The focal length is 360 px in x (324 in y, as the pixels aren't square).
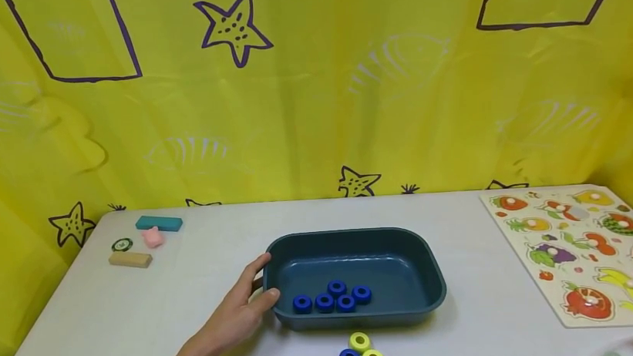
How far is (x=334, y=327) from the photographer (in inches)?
19.83

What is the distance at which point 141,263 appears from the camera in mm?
605

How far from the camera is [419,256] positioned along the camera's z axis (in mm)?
587

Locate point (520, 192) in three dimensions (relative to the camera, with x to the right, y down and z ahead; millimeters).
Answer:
(376, 33, 724)

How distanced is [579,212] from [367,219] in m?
0.349

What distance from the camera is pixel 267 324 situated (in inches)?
20.19

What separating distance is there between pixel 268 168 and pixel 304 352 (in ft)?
1.189

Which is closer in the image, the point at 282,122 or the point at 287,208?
the point at 282,122

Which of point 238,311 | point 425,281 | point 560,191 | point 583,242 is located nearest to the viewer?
point 238,311

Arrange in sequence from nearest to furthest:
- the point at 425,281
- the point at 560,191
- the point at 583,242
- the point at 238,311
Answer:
the point at 238,311, the point at 425,281, the point at 583,242, the point at 560,191

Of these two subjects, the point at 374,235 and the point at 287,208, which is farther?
the point at 287,208

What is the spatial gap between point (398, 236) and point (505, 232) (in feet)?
0.586

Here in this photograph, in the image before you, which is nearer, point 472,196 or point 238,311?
point 238,311

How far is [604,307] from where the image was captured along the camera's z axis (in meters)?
0.516

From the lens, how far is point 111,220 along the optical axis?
710 mm

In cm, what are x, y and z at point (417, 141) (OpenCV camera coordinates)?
(17.4, -7.0, 67.0)

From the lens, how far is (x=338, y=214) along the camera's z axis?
713 millimetres

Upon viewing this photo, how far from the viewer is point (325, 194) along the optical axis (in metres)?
0.743

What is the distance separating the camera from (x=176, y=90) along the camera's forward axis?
55.8cm

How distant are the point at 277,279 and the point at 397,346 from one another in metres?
0.208

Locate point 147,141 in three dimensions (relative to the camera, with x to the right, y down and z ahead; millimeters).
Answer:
(-296, -71, 619)

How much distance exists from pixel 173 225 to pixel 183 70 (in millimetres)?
319

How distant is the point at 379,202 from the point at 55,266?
62.1 centimetres
